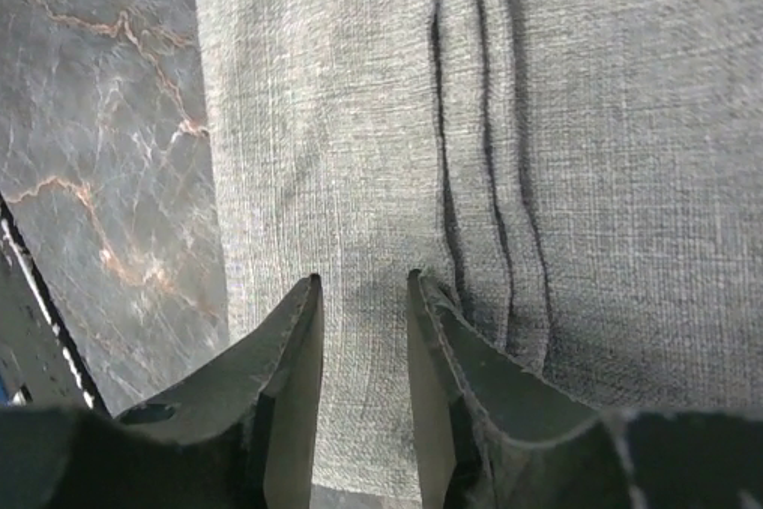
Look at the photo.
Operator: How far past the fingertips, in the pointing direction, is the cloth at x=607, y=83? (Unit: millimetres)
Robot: 16 mm.
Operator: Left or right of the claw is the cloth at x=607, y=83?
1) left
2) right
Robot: 2) right
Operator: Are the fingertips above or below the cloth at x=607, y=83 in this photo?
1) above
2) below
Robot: 2) below
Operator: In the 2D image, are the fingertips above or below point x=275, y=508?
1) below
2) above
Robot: 2) above
